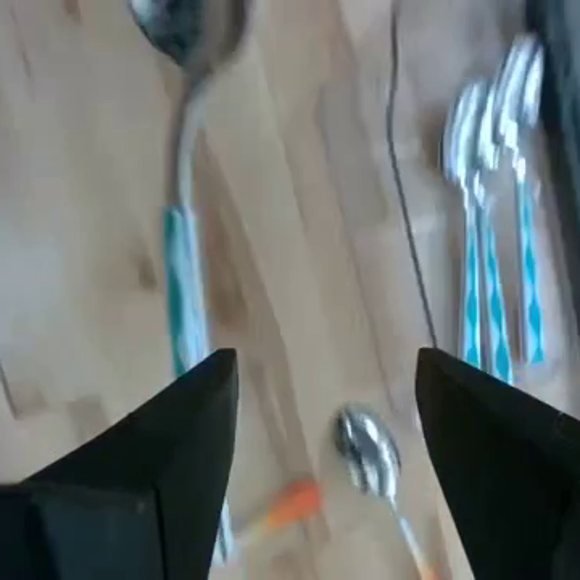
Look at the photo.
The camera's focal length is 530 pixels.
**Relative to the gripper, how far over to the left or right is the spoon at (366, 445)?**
right by 0.036 meters

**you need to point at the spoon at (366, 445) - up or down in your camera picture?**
down

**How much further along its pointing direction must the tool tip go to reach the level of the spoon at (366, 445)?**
~0.168 meters

